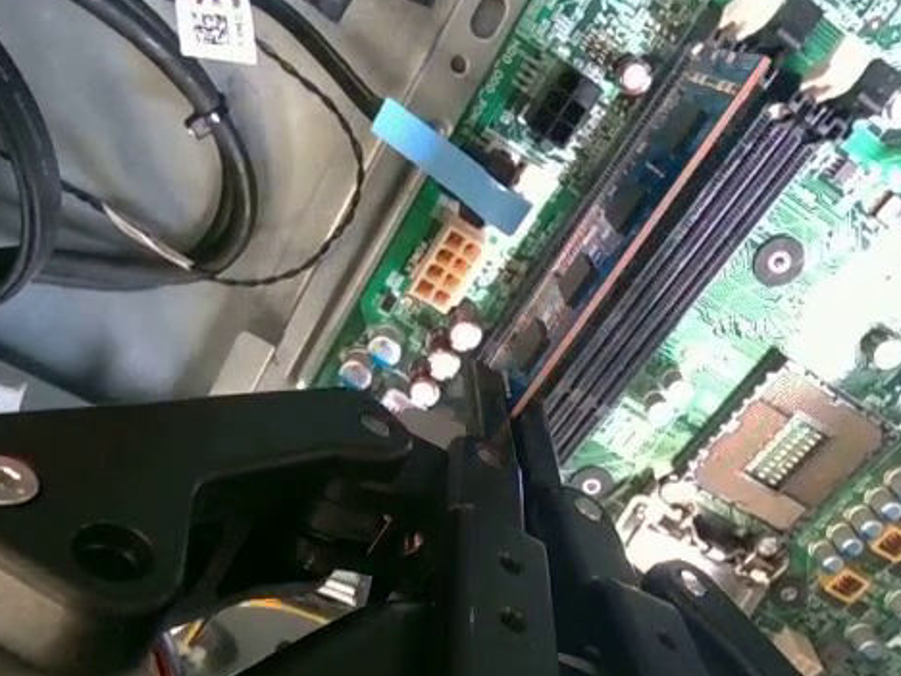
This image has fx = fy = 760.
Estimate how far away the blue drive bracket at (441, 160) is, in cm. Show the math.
True size ~ 3.5 cm
Edge pixels: (380, 113), (520, 222)
Apparent size = sqrt((520 - 380)**2 + (222 - 113)**2) = 177 px
Distance from the camera = focal length * true size / apparent size = 760 * 3.5 / 177 = 15.0 cm
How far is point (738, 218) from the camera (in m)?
0.168
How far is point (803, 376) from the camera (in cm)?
19.1
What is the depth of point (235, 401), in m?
0.099
